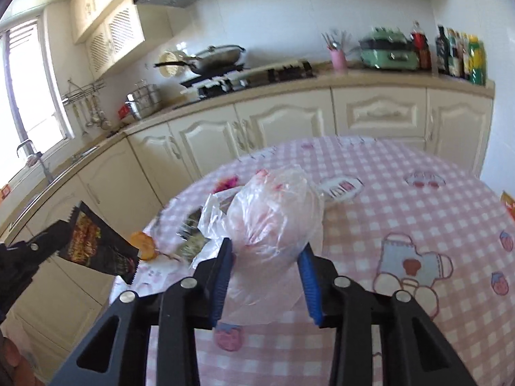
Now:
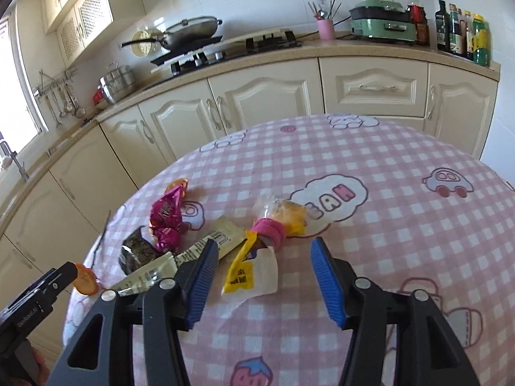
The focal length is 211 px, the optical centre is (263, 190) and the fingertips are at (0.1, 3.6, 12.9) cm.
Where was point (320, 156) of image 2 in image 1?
[331, 165]
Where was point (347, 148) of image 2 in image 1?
[351, 160]
